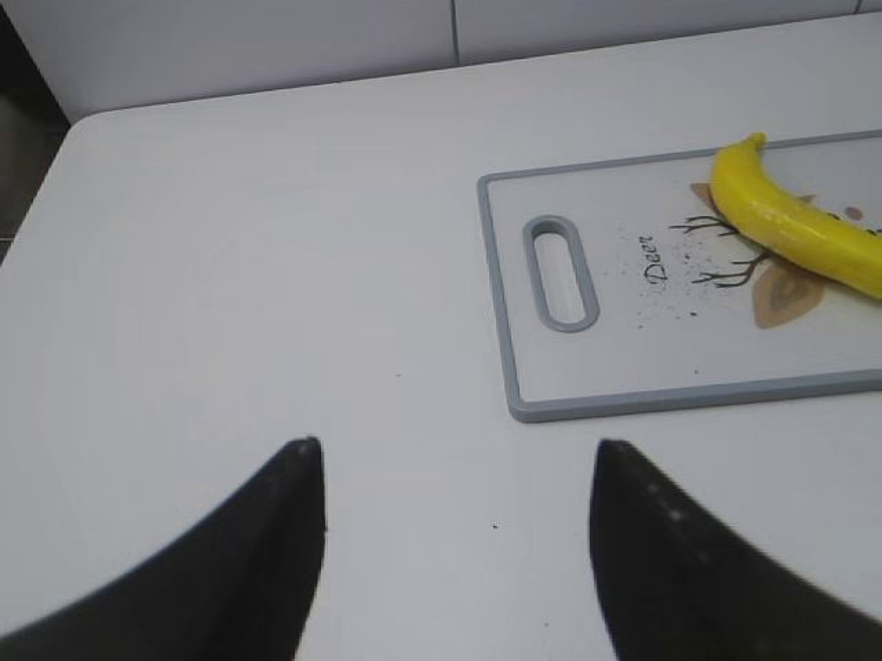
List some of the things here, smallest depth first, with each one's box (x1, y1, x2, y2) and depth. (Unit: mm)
- white cutting board: [478, 132, 882, 421], 424 mm
- yellow banana: [710, 134, 882, 299], 443 mm

